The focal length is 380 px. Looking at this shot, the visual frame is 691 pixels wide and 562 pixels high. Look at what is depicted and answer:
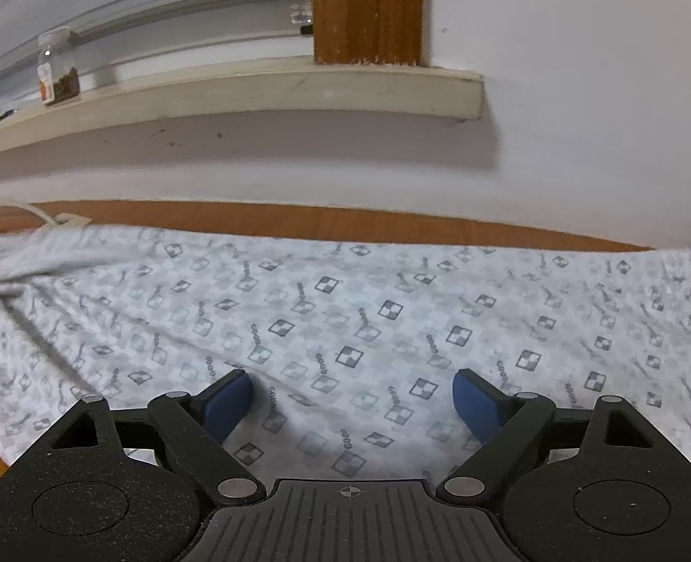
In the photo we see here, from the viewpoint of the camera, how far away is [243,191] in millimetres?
318

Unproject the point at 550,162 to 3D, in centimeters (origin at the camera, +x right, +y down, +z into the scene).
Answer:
(15.5, -8.9, 26.1)

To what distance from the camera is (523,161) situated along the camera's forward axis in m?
0.27

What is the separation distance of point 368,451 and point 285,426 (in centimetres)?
3.3

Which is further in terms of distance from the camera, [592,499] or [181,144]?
[181,144]

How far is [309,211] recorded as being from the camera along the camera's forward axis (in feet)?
0.99

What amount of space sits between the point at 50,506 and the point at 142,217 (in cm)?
30.5

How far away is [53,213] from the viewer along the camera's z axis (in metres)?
0.33

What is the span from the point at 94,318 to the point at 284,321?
112mm

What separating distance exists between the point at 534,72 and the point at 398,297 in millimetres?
190

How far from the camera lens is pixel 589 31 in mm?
198

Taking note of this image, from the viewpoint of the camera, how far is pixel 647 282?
0.19m

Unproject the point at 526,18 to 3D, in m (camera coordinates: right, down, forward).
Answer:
(0.122, -0.179, 0.205)

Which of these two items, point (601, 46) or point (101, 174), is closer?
point (601, 46)

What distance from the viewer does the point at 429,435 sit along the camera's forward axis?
5.44 inches

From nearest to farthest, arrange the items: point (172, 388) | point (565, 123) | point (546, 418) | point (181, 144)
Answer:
1. point (546, 418)
2. point (172, 388)
3. point (565, 123)
4. point (181, 144)

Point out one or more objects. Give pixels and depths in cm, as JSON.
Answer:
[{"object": "table", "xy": [292, 215], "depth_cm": 29.7}, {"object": "cloth", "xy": [344, 310], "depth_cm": 19.0}]

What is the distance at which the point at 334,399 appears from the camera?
15.3 centimetres
